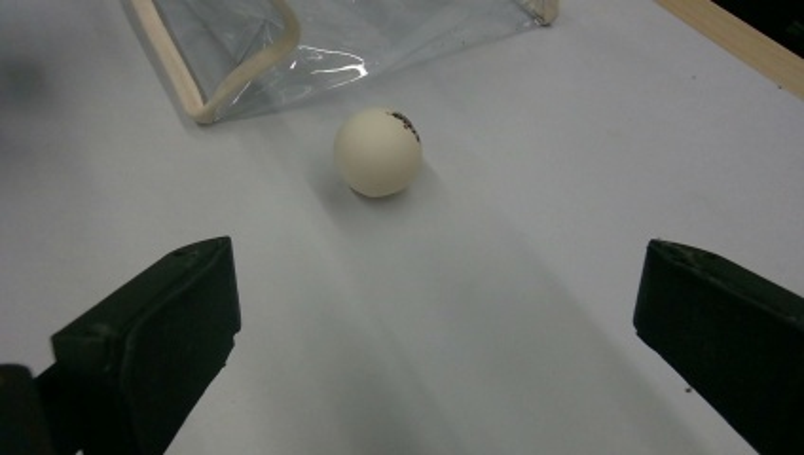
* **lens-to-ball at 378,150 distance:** 0.17m
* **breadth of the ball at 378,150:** 0.04m
